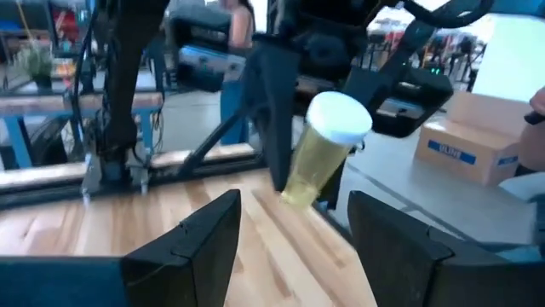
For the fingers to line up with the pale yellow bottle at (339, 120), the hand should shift 0.7 inches right.
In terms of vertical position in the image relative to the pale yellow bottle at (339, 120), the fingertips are further down.
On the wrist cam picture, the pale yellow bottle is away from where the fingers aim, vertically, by 1.2 inches up.
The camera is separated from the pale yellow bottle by 4.6 inches.
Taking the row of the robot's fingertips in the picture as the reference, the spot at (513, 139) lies above it.
